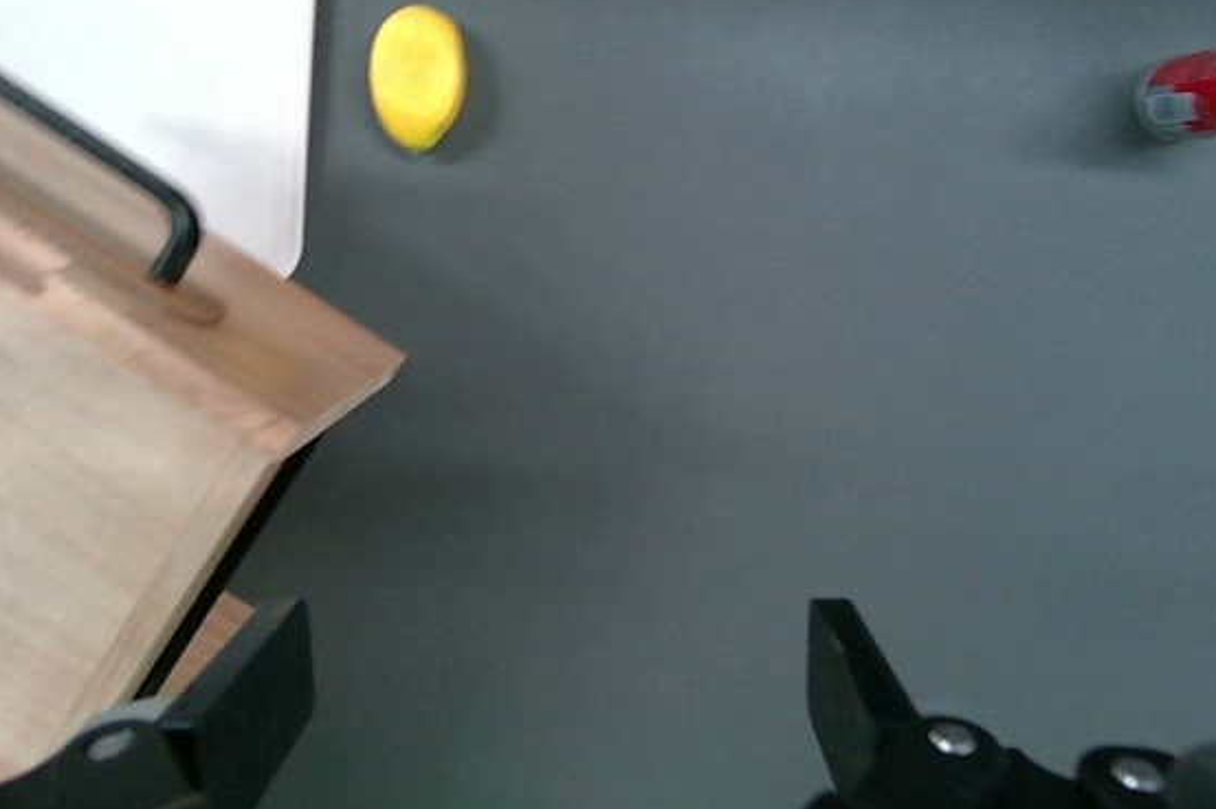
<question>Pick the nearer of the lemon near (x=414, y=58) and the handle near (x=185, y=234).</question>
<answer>handle</answer>
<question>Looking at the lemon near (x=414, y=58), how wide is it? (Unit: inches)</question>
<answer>2.2</answer>
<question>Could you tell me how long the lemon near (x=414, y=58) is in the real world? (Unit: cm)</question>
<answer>8.5</answer>
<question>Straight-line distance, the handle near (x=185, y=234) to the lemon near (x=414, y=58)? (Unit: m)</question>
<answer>0.239</answer>
